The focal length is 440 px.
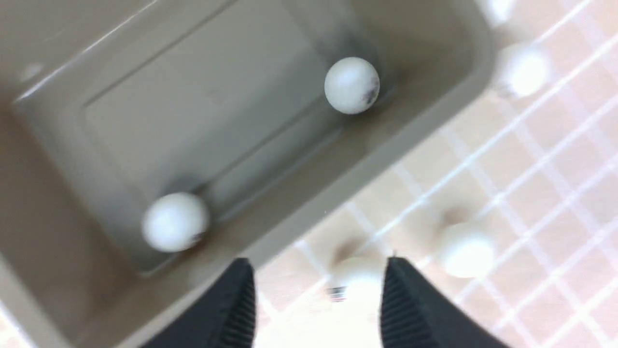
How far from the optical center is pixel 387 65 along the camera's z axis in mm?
334

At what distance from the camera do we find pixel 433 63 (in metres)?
0.290

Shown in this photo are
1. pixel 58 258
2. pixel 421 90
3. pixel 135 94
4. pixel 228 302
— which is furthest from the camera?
pixel 135 94

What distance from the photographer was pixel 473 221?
34.2 centimetres

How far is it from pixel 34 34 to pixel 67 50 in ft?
0.107

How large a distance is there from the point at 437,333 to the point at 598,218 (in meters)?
0.344

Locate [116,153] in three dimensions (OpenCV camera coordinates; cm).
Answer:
(-14.2, -1.9, 31.8)

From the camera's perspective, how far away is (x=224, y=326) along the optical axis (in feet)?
0.270

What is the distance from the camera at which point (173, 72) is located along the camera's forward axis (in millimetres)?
323

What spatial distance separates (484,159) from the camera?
345mm

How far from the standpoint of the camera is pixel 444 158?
34.2 centimetres

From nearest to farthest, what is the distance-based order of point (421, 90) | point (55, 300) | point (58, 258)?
point (55, 300), point (58, 258), point (421, 90)

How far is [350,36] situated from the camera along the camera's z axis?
1.098 feet

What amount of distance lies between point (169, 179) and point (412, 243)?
0.189 meters

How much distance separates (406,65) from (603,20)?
7.08 inches

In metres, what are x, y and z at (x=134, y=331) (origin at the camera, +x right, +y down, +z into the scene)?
(-0.094, 0.080, 0.232)

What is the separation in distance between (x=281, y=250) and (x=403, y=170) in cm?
14.0

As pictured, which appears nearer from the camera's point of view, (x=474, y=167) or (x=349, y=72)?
(x=349, y=72)

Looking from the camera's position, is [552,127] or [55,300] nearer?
[55,300]

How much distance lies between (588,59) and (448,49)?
0.159m

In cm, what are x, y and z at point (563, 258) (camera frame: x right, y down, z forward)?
(20.1, 6.2, 34.9)

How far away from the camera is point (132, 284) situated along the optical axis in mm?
304

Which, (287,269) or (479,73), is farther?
(287,269)
